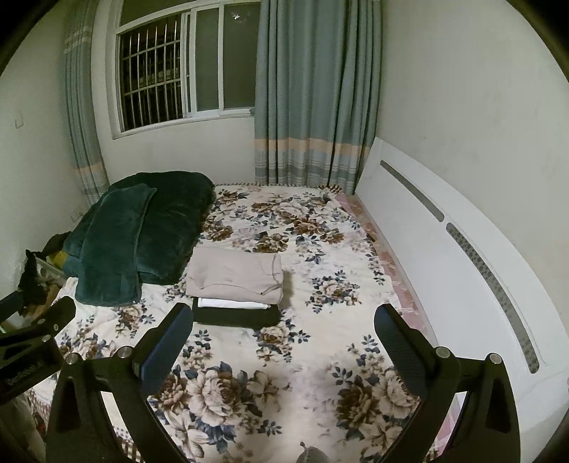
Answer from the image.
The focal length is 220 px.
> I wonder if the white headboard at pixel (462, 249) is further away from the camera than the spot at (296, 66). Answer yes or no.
no
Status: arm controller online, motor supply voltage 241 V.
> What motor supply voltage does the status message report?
The reported motor supply voltage is 241 V.
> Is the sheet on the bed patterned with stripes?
No, it has a floral pattern.
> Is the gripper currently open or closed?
The gripper is open.
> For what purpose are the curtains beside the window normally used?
They are normally used to block light and provide privacy.
